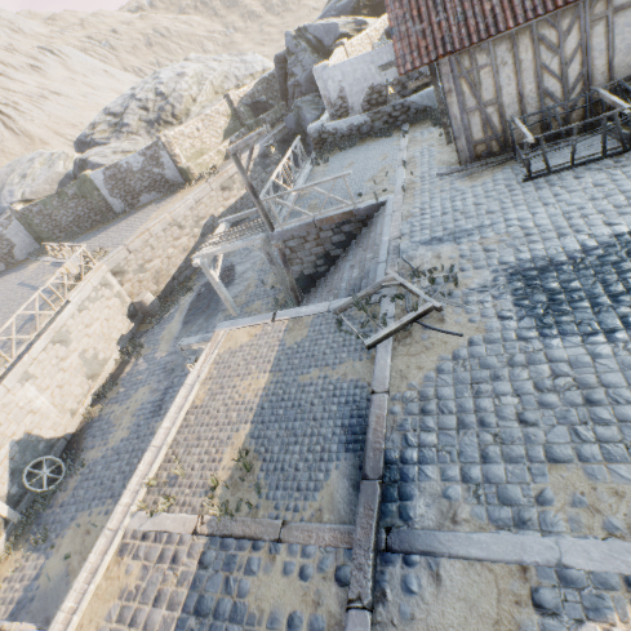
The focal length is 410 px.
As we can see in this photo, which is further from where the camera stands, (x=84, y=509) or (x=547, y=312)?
(x=84, y=509)

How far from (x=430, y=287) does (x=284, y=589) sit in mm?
5602

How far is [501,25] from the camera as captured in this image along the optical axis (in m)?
9.25

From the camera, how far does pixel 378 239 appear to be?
35.4 ft

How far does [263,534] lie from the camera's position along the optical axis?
5.67 m

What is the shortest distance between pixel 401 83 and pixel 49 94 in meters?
63.7

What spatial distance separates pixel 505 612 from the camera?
13.8 ft

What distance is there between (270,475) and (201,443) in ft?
5.69

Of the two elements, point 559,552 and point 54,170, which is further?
point 54,170

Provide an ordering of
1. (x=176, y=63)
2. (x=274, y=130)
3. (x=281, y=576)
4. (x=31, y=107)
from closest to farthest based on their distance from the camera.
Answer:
(x=281, y=576), (x=274, y=130), (x=176, y=63), (x=31, y=107)

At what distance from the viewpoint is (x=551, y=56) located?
377 inches

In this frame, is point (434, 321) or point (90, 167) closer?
point (434, 321)

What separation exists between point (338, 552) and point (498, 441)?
2.40 meters

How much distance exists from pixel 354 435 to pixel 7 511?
12.2 meters

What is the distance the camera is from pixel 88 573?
20.4 feet

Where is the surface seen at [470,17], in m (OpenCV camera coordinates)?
(3.58, -6.98, 9.54)

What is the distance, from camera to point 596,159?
363 inches

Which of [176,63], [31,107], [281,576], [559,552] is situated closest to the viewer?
[559,552]

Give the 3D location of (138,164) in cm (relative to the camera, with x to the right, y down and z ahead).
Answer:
(-1099, -938, 2434)

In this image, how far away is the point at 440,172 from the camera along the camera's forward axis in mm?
11747

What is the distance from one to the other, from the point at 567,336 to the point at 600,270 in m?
1.56

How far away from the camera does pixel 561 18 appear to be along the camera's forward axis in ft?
29.8

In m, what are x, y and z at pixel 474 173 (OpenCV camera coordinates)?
(4.17, -3.79, 11.08)
